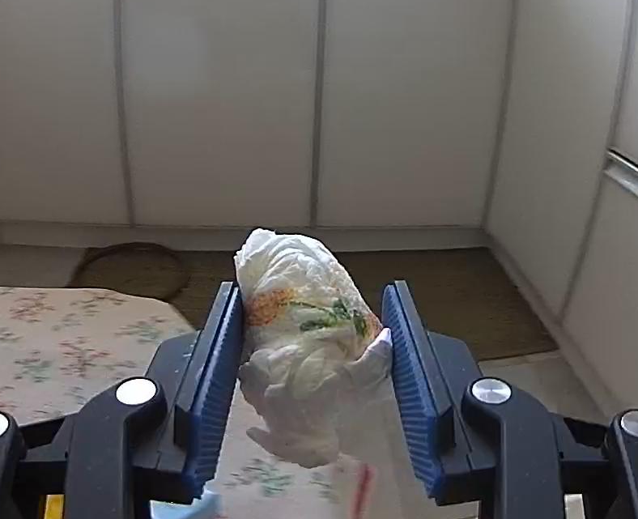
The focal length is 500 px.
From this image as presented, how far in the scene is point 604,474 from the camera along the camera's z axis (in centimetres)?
6.8

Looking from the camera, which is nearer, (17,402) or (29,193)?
(17,402)

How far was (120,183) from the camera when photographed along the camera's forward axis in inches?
39.84

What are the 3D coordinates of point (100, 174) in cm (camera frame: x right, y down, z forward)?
(-47.2, -17.1, 99.6)

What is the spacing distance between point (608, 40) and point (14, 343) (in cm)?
86.9

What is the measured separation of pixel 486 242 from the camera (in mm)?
1177

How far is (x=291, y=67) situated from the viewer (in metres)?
0.91

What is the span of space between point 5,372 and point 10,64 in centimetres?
75.5

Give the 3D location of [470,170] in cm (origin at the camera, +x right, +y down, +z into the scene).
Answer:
(33.7, -19.0, 105.9)

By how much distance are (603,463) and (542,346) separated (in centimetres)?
92.1

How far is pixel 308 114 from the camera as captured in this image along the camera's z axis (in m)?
0.96

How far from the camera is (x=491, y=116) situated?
994 millimetres

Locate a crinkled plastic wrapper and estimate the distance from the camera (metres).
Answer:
(302, 337), 0.107 metres

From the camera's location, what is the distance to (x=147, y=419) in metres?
0.08

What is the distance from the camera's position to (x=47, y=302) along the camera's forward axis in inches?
20.15

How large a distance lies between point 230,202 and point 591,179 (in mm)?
717

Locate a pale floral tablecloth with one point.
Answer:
[16,337]

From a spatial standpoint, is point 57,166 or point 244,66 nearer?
point 244,66
